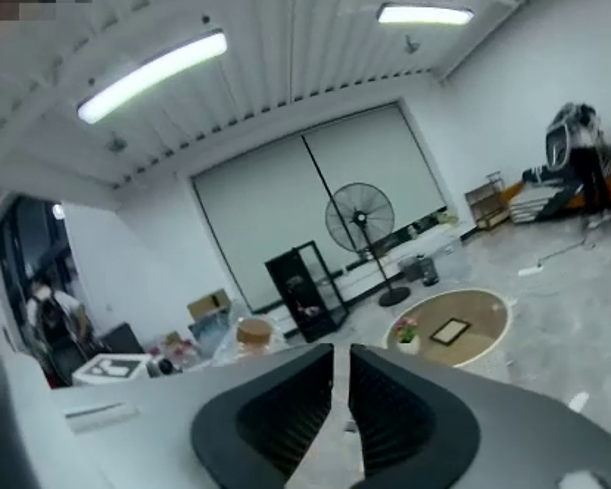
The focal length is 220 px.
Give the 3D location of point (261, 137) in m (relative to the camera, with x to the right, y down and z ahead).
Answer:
(-0.645, -1.482, 2.954)

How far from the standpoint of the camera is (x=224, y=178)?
3.15 metres

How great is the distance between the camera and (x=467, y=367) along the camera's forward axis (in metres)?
0.58

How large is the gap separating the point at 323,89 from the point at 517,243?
3245mm

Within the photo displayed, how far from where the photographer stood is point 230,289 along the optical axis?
2.99 meters

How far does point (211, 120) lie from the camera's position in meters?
2.55

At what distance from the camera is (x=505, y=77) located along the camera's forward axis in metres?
1.92

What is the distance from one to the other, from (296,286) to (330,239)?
932 millimetres

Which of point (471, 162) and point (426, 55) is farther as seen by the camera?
point (471, 162)

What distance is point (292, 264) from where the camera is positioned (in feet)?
8.43

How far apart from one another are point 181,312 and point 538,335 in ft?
12.41

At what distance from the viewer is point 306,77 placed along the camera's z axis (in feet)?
7.89

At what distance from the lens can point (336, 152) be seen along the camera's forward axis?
3.17m

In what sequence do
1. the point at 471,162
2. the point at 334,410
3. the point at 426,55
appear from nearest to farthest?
1. the point at 334,410
2. the point at 426,55
3. the point at 471,162

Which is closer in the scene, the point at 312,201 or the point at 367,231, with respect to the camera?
the point at 367,231

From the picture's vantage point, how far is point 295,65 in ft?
6.99

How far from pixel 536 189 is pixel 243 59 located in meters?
3.96

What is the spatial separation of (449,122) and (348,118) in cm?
177.8

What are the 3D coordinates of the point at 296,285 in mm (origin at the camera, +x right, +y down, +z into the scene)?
(-109, 474, 2600)

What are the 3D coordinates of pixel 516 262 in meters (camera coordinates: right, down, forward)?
(2.004, 0.187, 1.569)

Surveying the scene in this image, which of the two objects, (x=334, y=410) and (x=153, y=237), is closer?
(x=334, y=410)

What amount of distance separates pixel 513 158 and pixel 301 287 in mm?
3754

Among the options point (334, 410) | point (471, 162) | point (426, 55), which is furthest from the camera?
point (471, 162)
